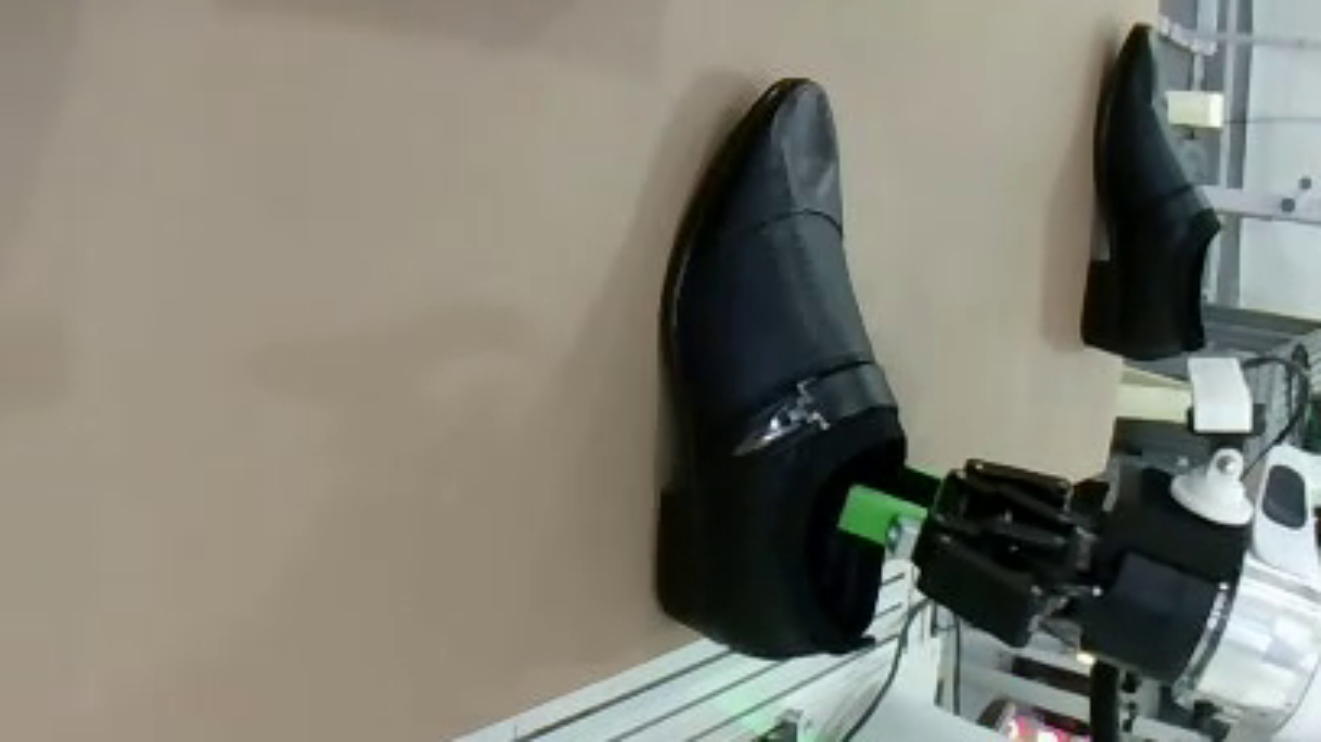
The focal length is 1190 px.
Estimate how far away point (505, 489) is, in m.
0.48
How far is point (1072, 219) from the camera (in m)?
0.89
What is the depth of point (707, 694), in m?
0.87
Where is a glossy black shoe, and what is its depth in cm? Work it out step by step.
Location: (779, 398)
Edges: (778, 656), (787, 83)
Size in pixels = sqrt((787 - 778)^2 + (656 - 83)^2) = 573 px
Actual size ≈ 26.7 cm
Depth = focal length * actual size / size in pixels = 1190 * 26.7 / 573 = 55.5 cm
